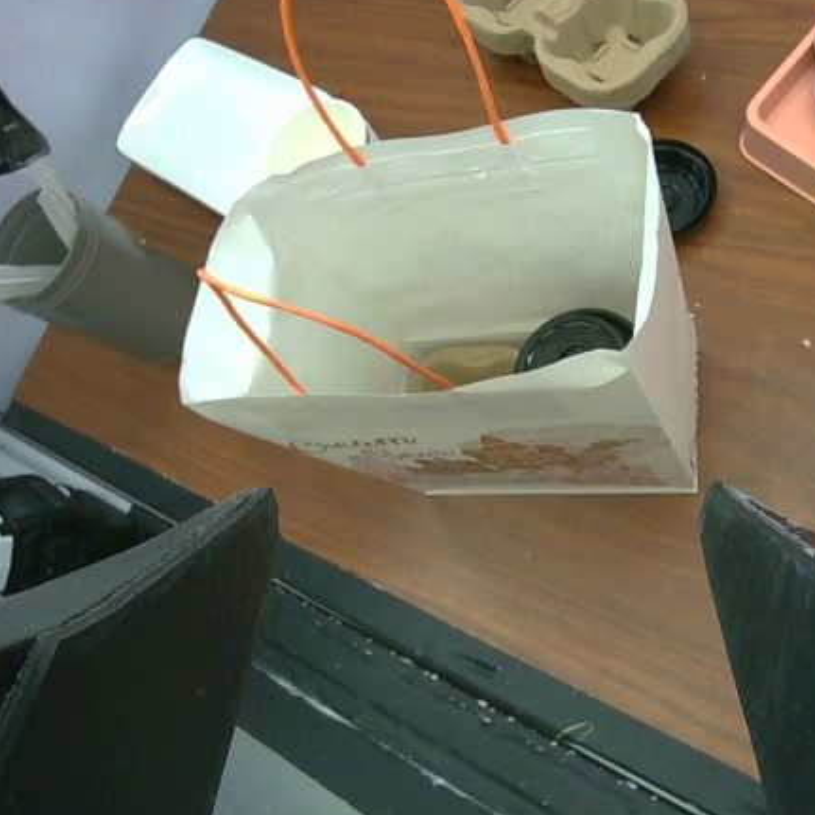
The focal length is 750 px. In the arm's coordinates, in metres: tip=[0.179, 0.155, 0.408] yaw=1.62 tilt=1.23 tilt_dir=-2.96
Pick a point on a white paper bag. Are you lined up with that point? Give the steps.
White paper bag: pixel (443, 227)
Spot straight below the gripper: (691, 612)
Gap right in the image: about -0.097 m
Gap up in the image: about 0.193 m
Image right, in the arm's axes = (cos(yaw), sin(yaw)) = (cos(1.62), sin(1.62)) = (-0.049, 0.999)
Image up, in the arm's axes = (-sin(yaw), cos(yaw)) = (-0.999, -0.049)
Move = gap right * image right + gap up * image up = -0.097 * (-0.049, 0.999) + 0.193 * (-0.999, -0.049) = (-0.188, -0.106) m
Target = tip + move = (0.179, 0.155) + (-0.188, -0.106) = (-0.009, 0.049) m
Distance to move = sqrt((-0.188)^2 + (-0.106)^2) = 0.216 m
Lined up (within 0.02 m)? 0.216 >= 0.02, so no
